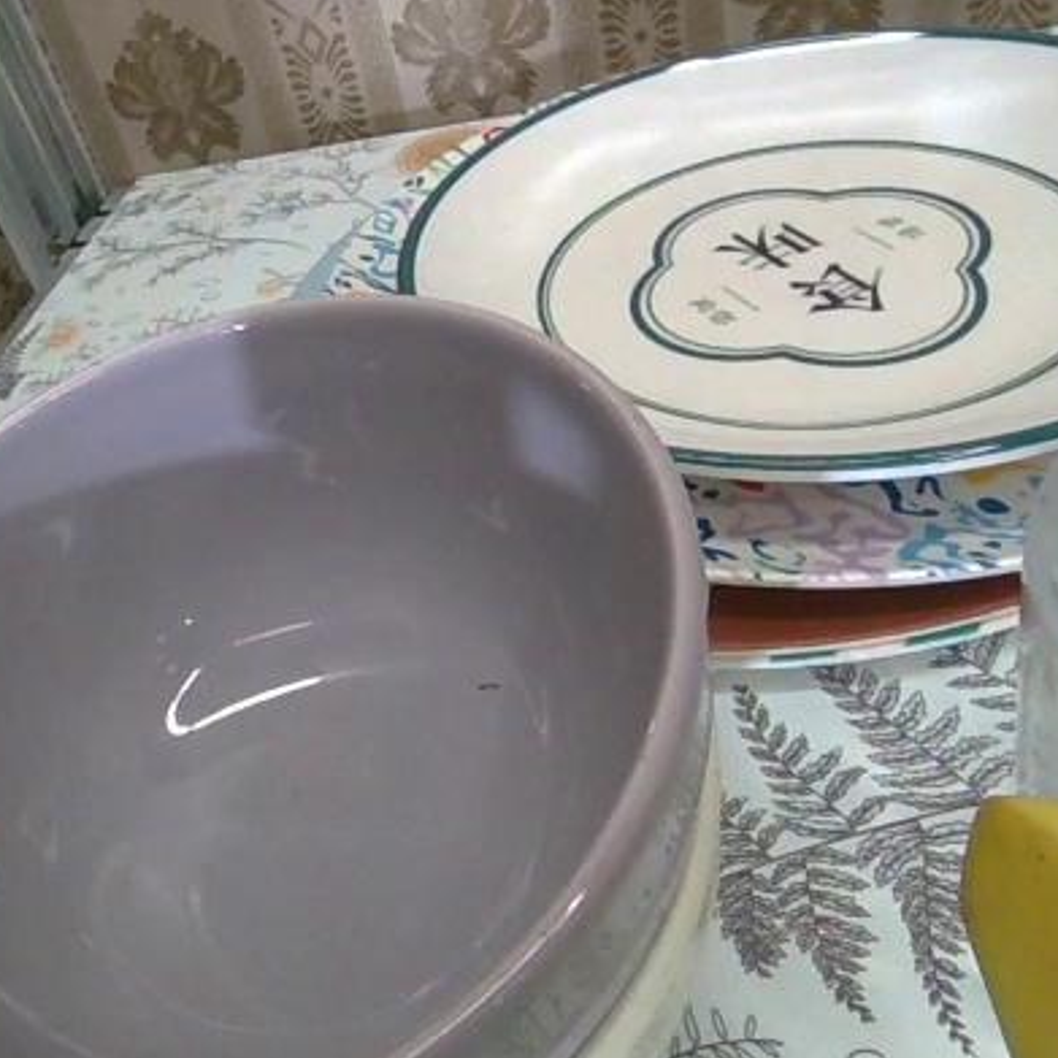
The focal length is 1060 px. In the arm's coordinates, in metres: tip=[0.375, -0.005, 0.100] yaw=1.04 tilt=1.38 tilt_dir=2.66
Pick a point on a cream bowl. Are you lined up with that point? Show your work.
Cream bowl: pixel (626, 1013)
Where the gripper would land, going straight down: below the picture
Error right in the picture ≈ 0.014 m
Error up in the picture ≈ -0.007 m, after correcting for the viewing angle (in raw pixels, the point is above the landing spot)
Picture right, in the arm's axes = (cos(yaw), sin(yaw)) = (cos(1.04), sin(1.04)) = (0.506, 0.862)
Picture up, in the arm's axes = (-sin(yaw), cos(yaw)) = (-0.862, 0.506)
Move = error right × picture right + error up × picture up = 0.014 × (0.506, 0.862) + (-0.007) × (-0.862, 0.506) = (0.013, 0.009) m
Target = tip + move = (0.375, -0.005) + (0.013, 0.009) = (0.388, 0.004) m
Distance to move = √(0.013² + 0.009²) = 0.016 m
Lined up (within 0.02 m)? 0.016 < 0.02, so yes
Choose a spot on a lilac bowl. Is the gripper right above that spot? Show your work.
Lilac bowl: pixel (234, 718)
Where the gripper would land, going straight down: below the picture
Error right in the picture ≈ -0.038 m
Error up in the picture ≈ 0.053 m
Picture right, in the arm's axes = (cos(yaw), sin(yaw)) = (cos(1.04), sin(1.04)) = (0.506, 0.862)
Picture up, in the arm's axes = (-sin(yaw), cos(yaw)) = (-0.862, 0.506)
Move = error right × picture right + error up × picture up = -0.038 × (0.506, 0.862) + 0.053 × (-0.862, 0.506) = (-0.065, -0.006) m
Target = tip + move = (0.375, -0.005) + (-0.065, -0.006) = (0.310, -0.011) m
Distance to move = √((-0.065)² + (-0.006)²) = 0.065 m
Lined up (within 0.02 m)? 0.065 ≥ 0.02, so no
